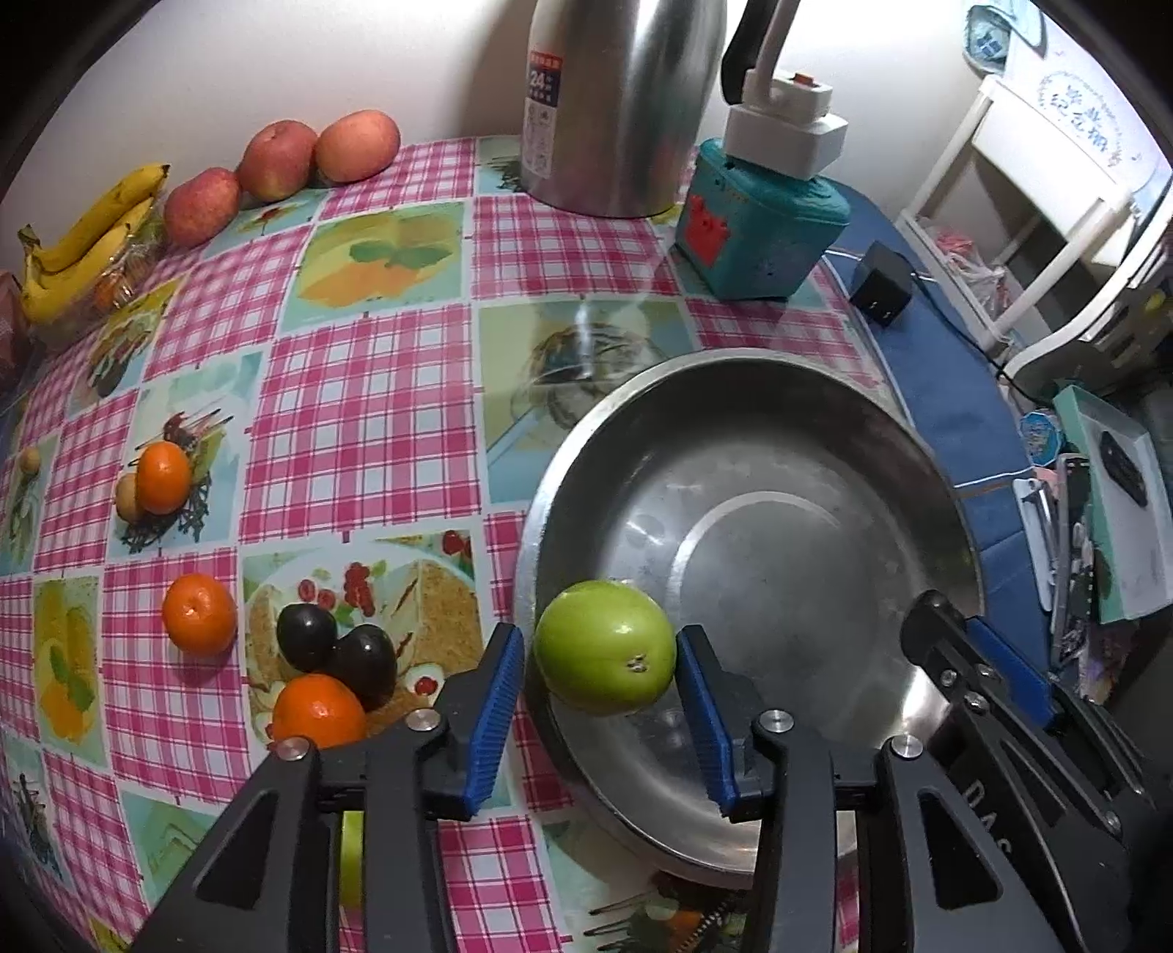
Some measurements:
**Question:** is the green apple located at (605, 643) over 5 centimetres wide
Yes or no?
**Answer:** no

**Question:** Quick one: depth of the green apple located at (605, 643)? Report lengths in centimetres. Tell me briefly.
**Answer:** Estimated at 9.3 centimetres.

